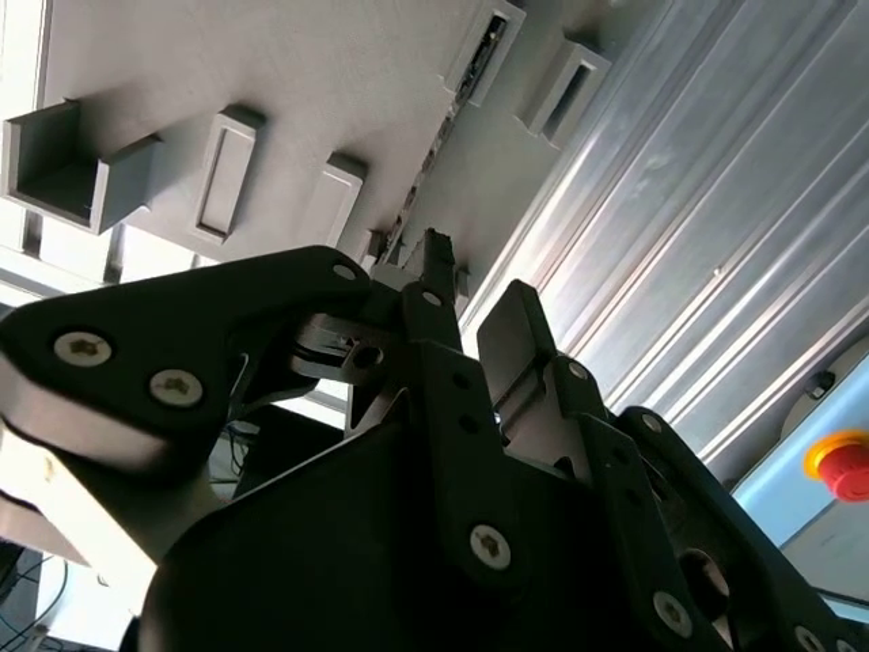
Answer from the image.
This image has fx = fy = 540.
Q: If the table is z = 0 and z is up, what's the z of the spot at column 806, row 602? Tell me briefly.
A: Its height is 19.1 cm.
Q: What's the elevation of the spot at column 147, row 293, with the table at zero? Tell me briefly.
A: Its height is 16.9 cm.
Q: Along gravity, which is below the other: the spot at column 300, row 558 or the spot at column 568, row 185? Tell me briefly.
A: The spot at column 568, row 185 is lower.
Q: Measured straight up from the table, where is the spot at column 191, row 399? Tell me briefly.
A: It's 18.7 cm up.
